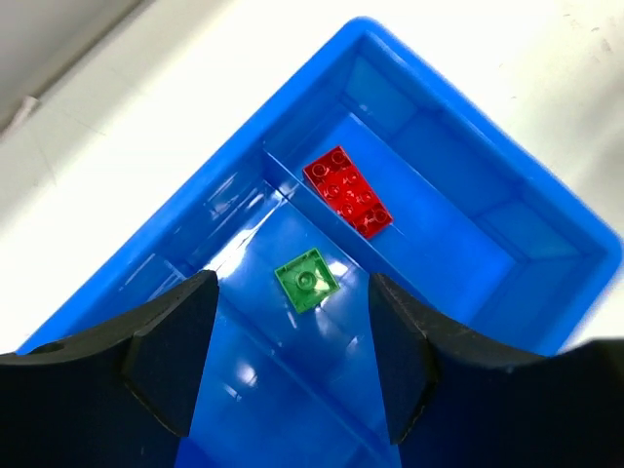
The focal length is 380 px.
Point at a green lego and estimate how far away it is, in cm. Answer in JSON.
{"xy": [306, 278], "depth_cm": 25.1}
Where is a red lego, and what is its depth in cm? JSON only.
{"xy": [334, 175], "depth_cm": 26.1}
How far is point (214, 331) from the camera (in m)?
0.26
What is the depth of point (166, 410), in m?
0.10
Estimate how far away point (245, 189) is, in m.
0.25
